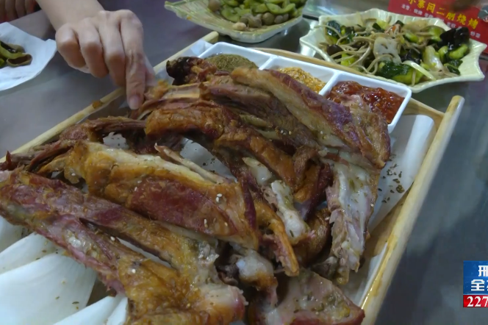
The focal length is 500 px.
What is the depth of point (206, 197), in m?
0.36
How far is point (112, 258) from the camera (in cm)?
34.9
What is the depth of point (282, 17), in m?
0.78
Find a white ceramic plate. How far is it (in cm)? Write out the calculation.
Location: (313, 70)
Endpoints: (212, 46), (408, 99)
Apparent size = √((408 − 212)² + (99 − 46)²) = 203 px
Actual size ≈ 24.5 cm
Depth = focal length × actual size ÷ apparent size = 500 × 24.5 ÷ 203 = 60.3 cm
